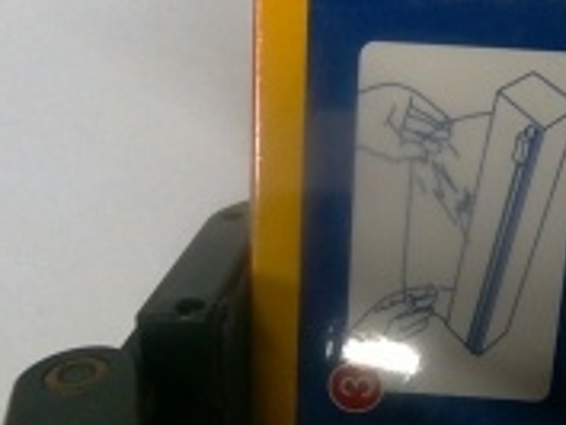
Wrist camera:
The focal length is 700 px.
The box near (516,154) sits 7 centimetres from the camera.
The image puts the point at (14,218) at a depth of 14 centimetres.
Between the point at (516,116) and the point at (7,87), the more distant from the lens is the point at (7,87).
